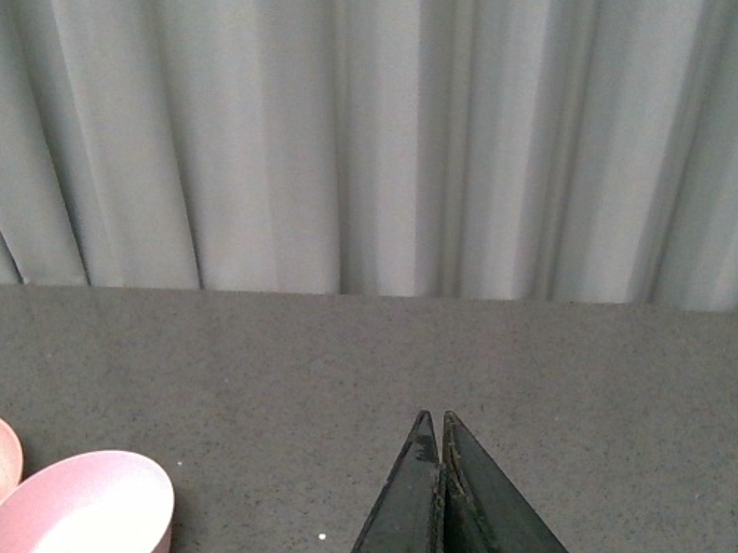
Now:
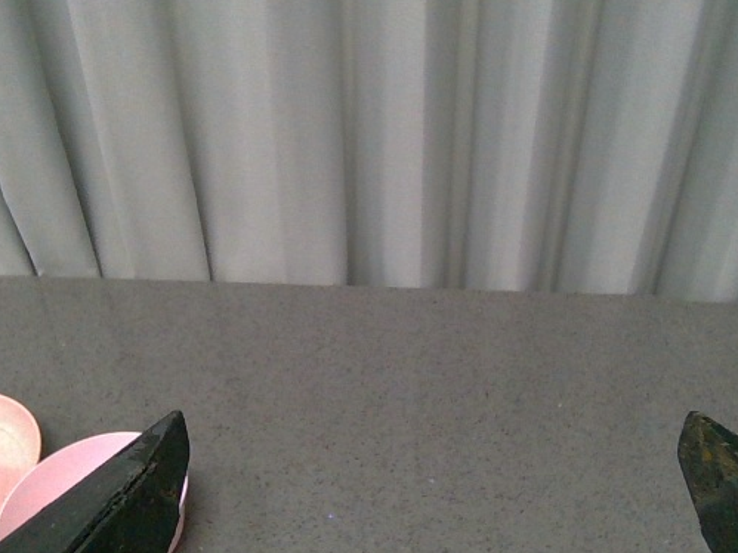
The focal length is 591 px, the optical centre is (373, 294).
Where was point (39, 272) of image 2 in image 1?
[25, 280]
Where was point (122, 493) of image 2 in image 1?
on the gripper
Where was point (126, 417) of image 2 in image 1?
[112, 432]
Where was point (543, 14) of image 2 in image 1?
[539, 19]
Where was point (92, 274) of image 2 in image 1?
[79, 282]
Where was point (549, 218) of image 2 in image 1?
[545, 225]
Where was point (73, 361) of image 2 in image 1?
[58, 373]
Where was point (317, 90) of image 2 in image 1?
[309, 96]
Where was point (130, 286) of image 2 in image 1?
[119, 294]
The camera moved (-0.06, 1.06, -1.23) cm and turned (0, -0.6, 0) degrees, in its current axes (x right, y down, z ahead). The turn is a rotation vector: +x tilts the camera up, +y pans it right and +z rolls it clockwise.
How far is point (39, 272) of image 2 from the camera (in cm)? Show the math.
Same point in image 1: (25, 280)
Lens distortion: small
Without the rotation = (25, 280) rotated by (0, 0.6, 0) degrees = (33, 280)
Parallax in y = 280 − 272 = 8 px, too small to triangulate
Depth by eye ≈ 76.0 cm
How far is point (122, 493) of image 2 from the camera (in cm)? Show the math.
Same point in image 1: it moves with the camera, so can't triangulate
Depth by eye ≈ 7.8 cm
